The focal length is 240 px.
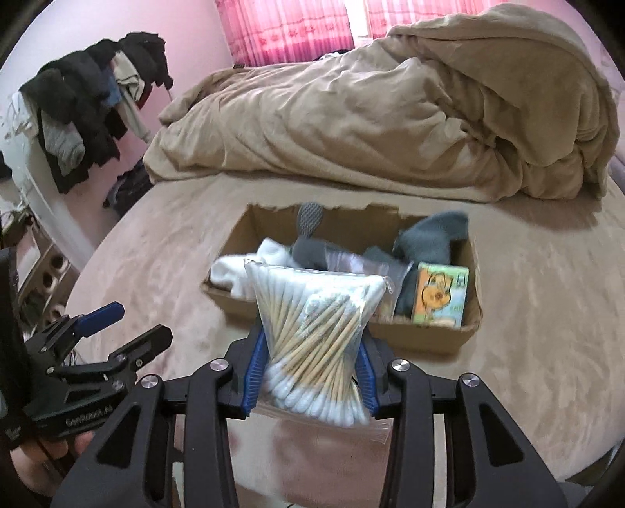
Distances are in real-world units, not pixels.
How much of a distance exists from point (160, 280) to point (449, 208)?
47.9cm

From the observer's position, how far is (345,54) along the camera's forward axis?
0.505 meters

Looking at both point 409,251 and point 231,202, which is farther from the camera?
point 231,202

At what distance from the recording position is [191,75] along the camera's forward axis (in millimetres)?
1632

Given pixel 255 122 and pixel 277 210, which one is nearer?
pixel 277 210

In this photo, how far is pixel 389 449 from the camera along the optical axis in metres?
0.154

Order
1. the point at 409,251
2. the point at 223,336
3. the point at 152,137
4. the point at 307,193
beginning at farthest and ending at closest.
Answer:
1. the point at 152,137
2. the point at 307,193
3. the point at 223,336
4. the point at 409,251

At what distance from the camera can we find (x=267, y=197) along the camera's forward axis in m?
0.432

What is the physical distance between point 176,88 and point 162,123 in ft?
5.254

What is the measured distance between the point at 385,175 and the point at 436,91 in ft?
0.578

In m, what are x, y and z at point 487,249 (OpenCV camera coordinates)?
(0.244, -0.007, 0.273)

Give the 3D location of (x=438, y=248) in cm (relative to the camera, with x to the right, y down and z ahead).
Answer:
(12.3, -0.6, 21.2)

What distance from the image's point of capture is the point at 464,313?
181mm

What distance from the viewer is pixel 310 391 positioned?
8.9 centimetres

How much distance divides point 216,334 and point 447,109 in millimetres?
477

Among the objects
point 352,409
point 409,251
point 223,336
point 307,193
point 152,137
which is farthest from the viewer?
point 152,137

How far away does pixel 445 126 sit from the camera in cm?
29.8

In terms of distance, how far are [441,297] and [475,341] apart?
0.086m

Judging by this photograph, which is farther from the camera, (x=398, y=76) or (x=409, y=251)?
(x=398, y=76)

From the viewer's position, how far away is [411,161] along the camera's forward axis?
0.343 metres

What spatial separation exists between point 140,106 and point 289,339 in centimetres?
181.1

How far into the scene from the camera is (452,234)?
217mm

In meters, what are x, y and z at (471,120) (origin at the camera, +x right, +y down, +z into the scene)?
(0.277, -0.234, 0.305)
